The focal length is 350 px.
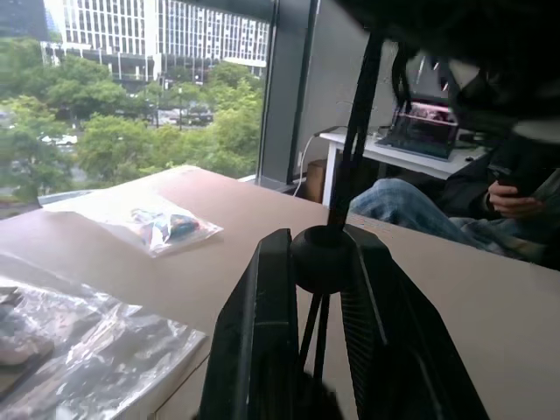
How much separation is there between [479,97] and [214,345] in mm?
120

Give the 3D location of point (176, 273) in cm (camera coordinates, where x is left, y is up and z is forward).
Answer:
(12.1, -7.2, 40.2)

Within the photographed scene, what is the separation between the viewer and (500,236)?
881mm

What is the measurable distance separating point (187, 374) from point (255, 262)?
0.24 m

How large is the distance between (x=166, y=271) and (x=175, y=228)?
0.317 feet

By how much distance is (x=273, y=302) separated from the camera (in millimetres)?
68

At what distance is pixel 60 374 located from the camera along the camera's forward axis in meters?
0.25

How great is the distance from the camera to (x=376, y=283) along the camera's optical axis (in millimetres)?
72

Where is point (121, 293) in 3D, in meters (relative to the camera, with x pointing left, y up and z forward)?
(0.162, -0.084, 0.350)

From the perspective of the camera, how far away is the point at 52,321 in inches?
11.32

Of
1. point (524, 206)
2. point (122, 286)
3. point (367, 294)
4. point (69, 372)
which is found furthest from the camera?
point (524, 206)

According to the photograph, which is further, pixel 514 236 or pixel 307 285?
pixel 514 236

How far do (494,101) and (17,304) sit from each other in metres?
0.36

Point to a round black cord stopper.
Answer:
[323,259]

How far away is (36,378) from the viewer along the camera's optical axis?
242 mm

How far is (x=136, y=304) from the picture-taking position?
1.117ft

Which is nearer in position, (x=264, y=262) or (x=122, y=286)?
(x=264, y=262)

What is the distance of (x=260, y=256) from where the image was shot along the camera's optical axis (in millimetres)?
85
